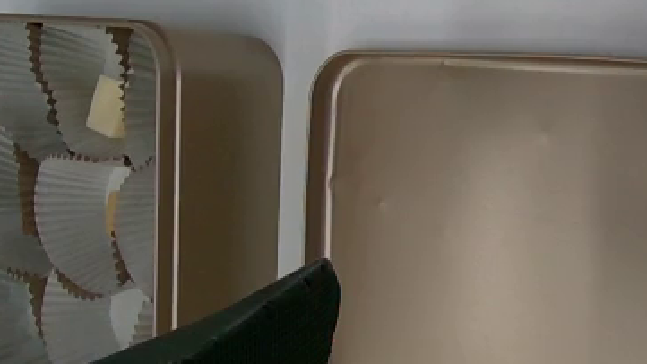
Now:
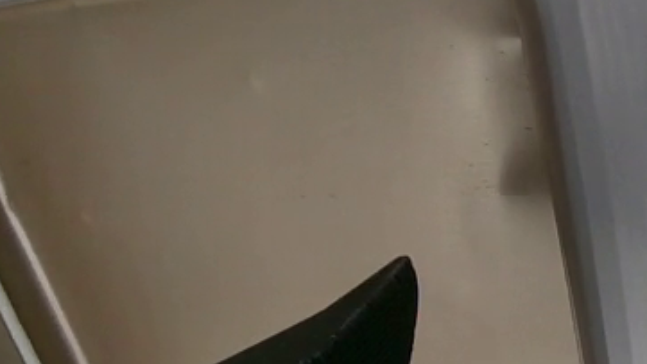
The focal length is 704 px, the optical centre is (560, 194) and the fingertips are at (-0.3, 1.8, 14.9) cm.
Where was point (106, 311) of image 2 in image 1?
[363, 273]
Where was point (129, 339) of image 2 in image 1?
[369, 298]
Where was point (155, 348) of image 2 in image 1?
[385, 308]
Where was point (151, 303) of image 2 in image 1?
[399, 274]
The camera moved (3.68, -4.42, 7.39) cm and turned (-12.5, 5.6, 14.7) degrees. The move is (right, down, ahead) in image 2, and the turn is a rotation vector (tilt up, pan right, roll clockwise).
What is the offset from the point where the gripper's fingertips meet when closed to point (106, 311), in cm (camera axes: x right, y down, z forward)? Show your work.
Same point in image 1: (363, 273)
Lens distortion: small
Without the rotation = (363, 273) rotated by (12.5, -5.6, -14.7) degrees = (297, 178)
Shift in x = 297 - 106 = 191 px
Pixels from centre = 297 - 560 = -263 px
Depth = (focal length * move right - pixels from centre * move ahead) / shift = (704 * 3.68 - (-263) * 7.39) / 191 = (2590.72 - (-1943.57)) / 191 = 4534.29 / 191 = 23.7 cm
Right of the camera ~ -15.5 cm
Down from the camera ~ 4.0 cm
Offset = (right, down, depth) - fingertips = (-15.5, 4.0, 23.7) - (-0.3, 1.8, 14.9) = (-15.2, 2.2, 8.8) cm
Would the fingertips close on that exact spot? no
